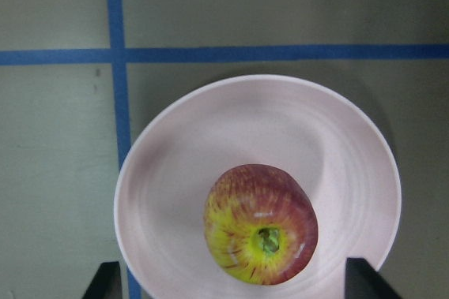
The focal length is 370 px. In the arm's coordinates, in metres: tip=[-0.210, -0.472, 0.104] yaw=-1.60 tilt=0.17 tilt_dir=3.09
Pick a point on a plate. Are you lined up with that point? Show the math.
Plate: at (288, 123)
Where the gripper would land: (223, 212)
Gap right in the picture ≈ 0.049 m
Gap up in the picture ≈ 0.039 m
Picture right, in the arm's axes = (cos(yaw), sin(yaw)) = (cos(-1.60), sin(-1.60)) = (-0.029, -1.000)
Picture up, in the arm's axes = (-sin(yaw), cos(yaw)) = (1.000, -0.029)
Move = gap right × picture right + gap up × picture up = 0.049 × (-0.029, -1.000) + 0.039 × (1.000, -0.029) = (0.038, -0.050) m
Target = tip + move = (-0.210, -0.472) + (0.038, -0.050) = (-0.172, -0.522) m
Distance to move = √(0.038² + (-0.050)²) = 0.063 m
Lined up (within 0.02 m)? 0.063 ≥ 0.02, so no
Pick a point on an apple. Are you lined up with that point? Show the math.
Apple: at (261, 227)
Where the gripper would land: (223, 212)
Gap right in the picture ≈ 0.021 m
Gap up in the picture ≈ -0.006 m
Picture right, in the arm's axes = (cos(yaw), sin(yaw)) = (cos(-1.60), sin(-1.60)) = (-0.029, -1.000)
Picture up, in the arm's axes = (-sin(yaw), cos(yaw)) = (1.000, -0.029)
Move = gap right × picture right + gap up × picture up = 0.021 × (-0.029, -1.000) + (-0.006) × (1.000, -0.029) = (-0.007, -0.021) m
Target = tip + move = (-0.210, -0.472) + (-0.007, -0.021) = (-0.217, -0.493) m
Distance to move = √((-0.007)² + (-0.021)²) = 0.022 m
Lined up (within 0.02 m)? 0.022 ≥ 0.02, so no
